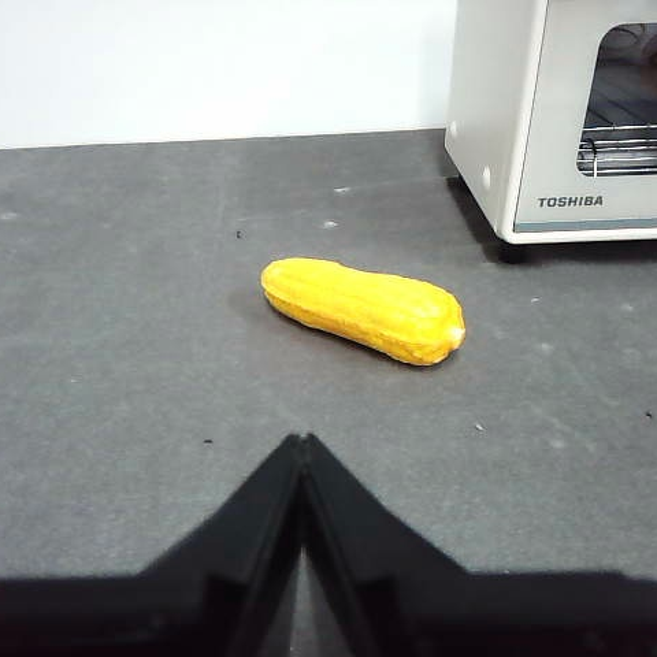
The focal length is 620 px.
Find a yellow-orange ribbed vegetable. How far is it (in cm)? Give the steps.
Position in the image: (407, 318)
Endpoints: (351, 338), (373, 272)
Apparent size = √((373 - 351)² + (338 - 272)²) = 70 px
True size ≈ 4.0 cm
Depth = focal length × true size / apparent size = 620 × 4.0 / 70 = 35.4 cm
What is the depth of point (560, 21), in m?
0.341
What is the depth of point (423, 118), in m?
0.746
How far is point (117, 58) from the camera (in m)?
0.694
